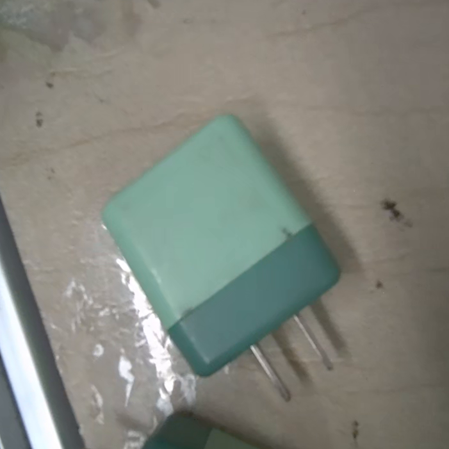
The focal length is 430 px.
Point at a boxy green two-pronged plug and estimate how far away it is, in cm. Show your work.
Position in the image: (223, 248)
Opposite edges: (161, 321), (308, 218)
Apparent size = √((308 - 161)² + (321 - 218)²) = 179 px
True size ≈ 4.0 cm
Depth = focal length · true size / apparent size = 430 · 4.0 / 179 = 9.6 cm
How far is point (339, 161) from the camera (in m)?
0.12
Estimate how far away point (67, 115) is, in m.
0.13
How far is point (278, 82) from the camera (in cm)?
12.3
